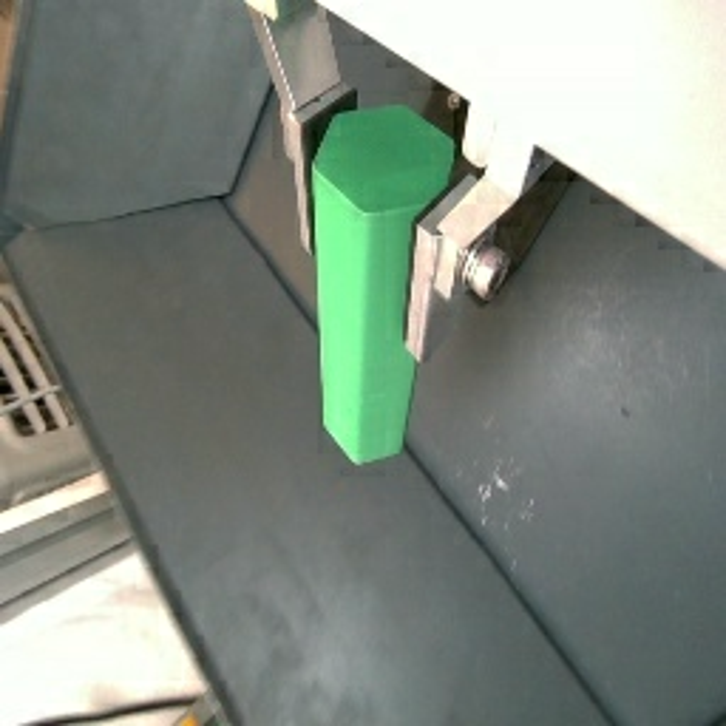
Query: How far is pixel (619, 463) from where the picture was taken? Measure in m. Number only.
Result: 0.311
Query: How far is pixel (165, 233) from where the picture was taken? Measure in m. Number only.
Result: 0.472
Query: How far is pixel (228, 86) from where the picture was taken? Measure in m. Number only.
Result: 0.432
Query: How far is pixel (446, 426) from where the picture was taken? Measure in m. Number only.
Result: 0.377
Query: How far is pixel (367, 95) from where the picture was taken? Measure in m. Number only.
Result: 0.388
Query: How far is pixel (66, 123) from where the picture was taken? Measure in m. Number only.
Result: 0.433
